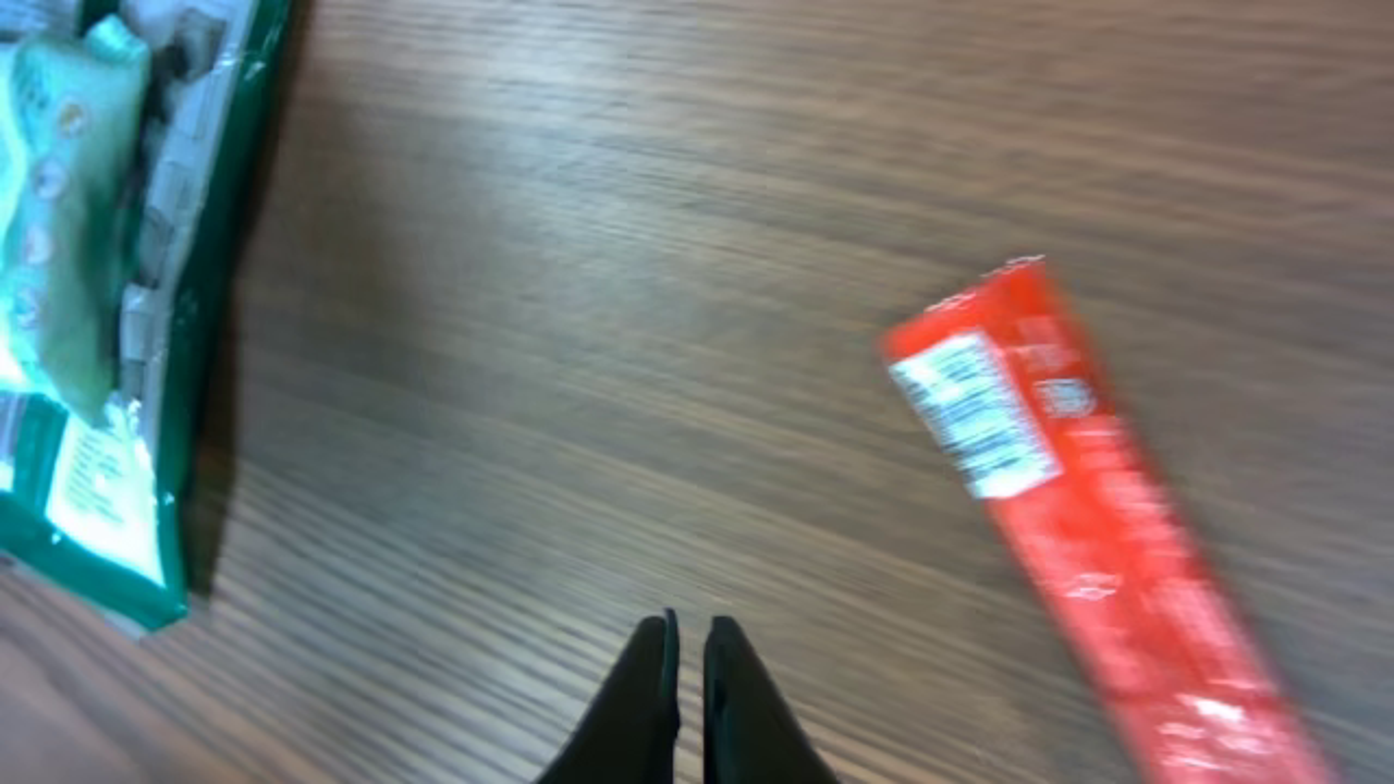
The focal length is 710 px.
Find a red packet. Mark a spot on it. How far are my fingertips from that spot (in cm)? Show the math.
Where the fingertips would meet: at (688, 650), depth: about 9.5 cm
Red packet: at (994, 371), depth: about 14.3 cm
Forward = object depth - fingertip depth = 14.3 - 9.5 = 4.8 cm
Right of the fingertips: about 6.2 cm
Down from the fingertips: about -3.9 cm
Straight-line distance = sqrt(forward^2 + right^2 + down^2) = sqrt(4.8^2 + 6.2^2 + (-3.9)^2) = 8.8 cm
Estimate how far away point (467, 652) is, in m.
0.208
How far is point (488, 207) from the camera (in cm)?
18.9
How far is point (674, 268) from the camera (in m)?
0.171
